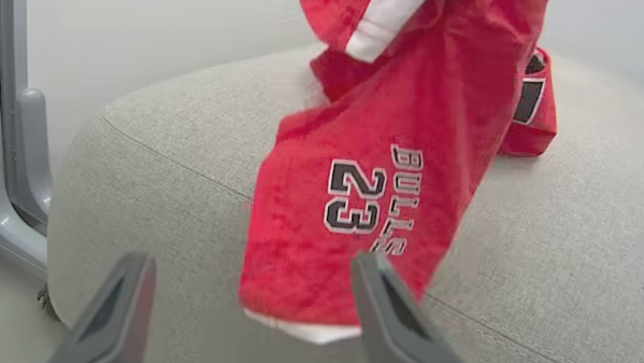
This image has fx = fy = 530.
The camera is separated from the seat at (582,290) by 343 millimeters.
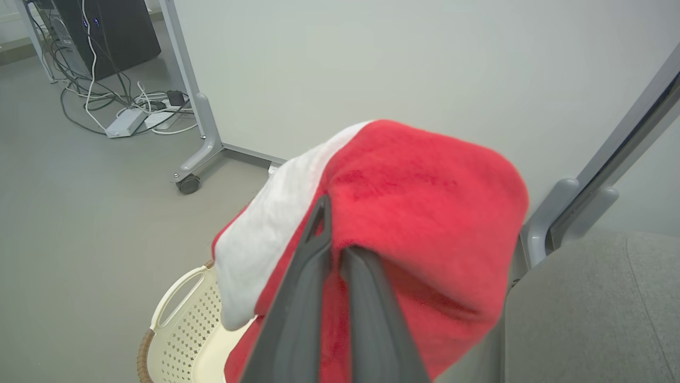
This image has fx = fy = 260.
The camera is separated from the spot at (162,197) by 766 millimeters.
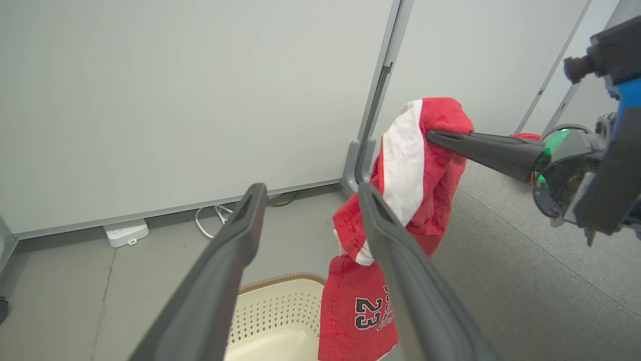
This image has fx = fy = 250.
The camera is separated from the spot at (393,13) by 670 millimeters.
